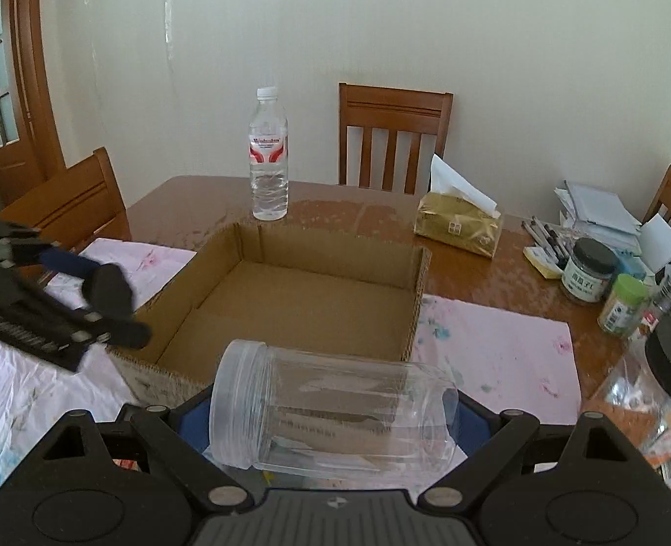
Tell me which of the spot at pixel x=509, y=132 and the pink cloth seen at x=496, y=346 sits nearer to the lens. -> The pink cloth seen at x=496, y=346
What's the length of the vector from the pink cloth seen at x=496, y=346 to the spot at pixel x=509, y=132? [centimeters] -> 103.4 centimetres
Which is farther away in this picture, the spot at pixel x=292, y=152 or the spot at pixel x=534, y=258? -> The spot at pixel x=292, y=152
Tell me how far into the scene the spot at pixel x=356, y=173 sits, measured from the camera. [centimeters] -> 129.5 centimetres
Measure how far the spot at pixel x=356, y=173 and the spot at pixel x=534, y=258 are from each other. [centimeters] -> 88.3 centimetres
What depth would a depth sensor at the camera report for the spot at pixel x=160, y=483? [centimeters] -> 5.3 centimetres
